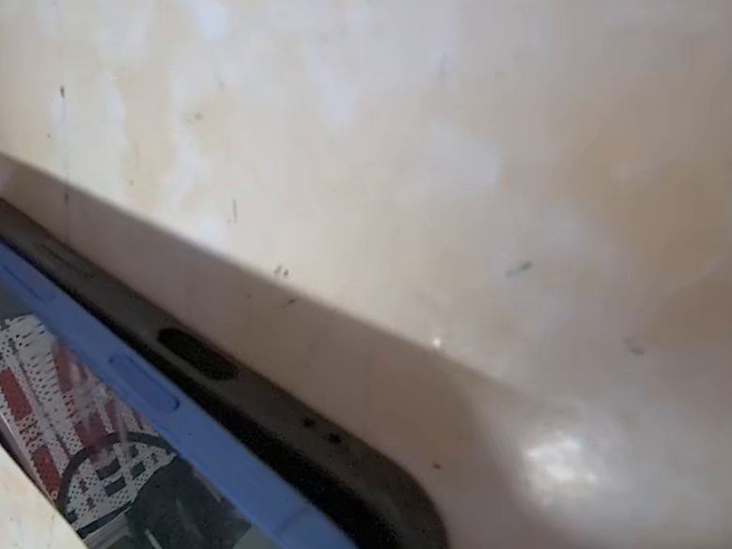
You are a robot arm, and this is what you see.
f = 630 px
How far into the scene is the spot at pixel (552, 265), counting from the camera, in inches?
2.8
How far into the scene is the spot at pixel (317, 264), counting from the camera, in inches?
3.6
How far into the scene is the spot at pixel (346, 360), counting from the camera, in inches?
3.7
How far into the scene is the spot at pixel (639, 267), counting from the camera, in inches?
2.6
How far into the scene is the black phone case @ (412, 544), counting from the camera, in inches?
3.4
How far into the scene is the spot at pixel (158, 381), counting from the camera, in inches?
3.9
